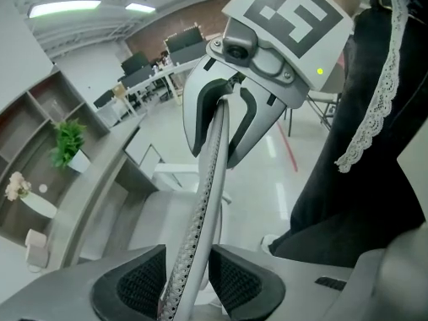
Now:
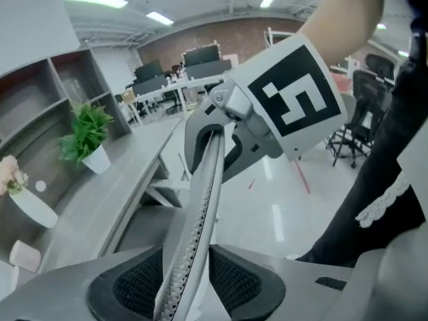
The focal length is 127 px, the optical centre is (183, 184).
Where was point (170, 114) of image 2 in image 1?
[163, 101]
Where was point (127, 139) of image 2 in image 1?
[105, 139]
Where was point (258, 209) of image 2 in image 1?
[240, 189]
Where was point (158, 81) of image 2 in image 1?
[145, 71]
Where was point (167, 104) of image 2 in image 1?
[160, 91]
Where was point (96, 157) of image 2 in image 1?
[78, 160]
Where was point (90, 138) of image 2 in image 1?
[69, 147]
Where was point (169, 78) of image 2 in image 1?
[155, 67]
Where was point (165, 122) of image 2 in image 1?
[134, 119]
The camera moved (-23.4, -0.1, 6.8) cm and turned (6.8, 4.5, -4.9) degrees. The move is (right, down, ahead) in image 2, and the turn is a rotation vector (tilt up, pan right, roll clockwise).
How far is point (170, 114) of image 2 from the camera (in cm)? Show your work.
Match in image 1: (163, 101)
Lens distortion: too large to triangulate
Depth by eye ≈ 316.5 cm
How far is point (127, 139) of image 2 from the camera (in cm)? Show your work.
Match in image 1: (105, 139)
Lens distortion: too large to triangulate
Depth by eye ≈ 67.5 cm
